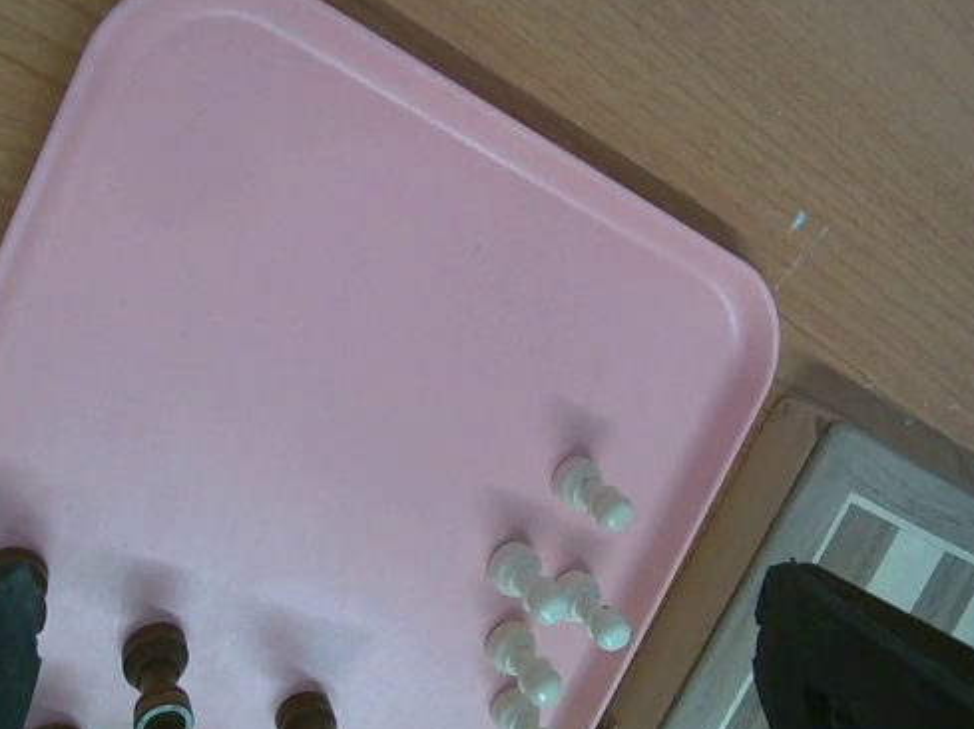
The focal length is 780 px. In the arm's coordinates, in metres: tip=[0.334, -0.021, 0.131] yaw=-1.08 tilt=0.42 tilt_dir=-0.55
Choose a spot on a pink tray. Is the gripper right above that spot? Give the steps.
Pink tray: pixel (303, 321)
Going straight down, the gripper lands at: (234, 371)
Gap right in the picture ≈ 0.019 m
Gap up in the picture ≈ 0.012 m
Picture right, in the arm's axes = (cos(yaw), sin(yaw)) = (cos(-1.08), sin(-1.08)) = (0.471, -0.882)
Picture up, in the arm's axes = (-sin(yaw), cos(yaw)) = (0.882, 0.471)
Move = gap right · picture right + gap up · picture up = 0.019 · (0.471, -0.882) + 0.012 · (0.882, 0.471) = (0.020, -0.011) m
Target = tip + move = (0.334, -0.021) + (0.020, -0.011) = (0.354, -0.032) m
Distance to move = √(0.020² + (-0.011)²) = 0.023 m
Lined up (within 0.02 m)? 0.023 ≥ 0.02, so no
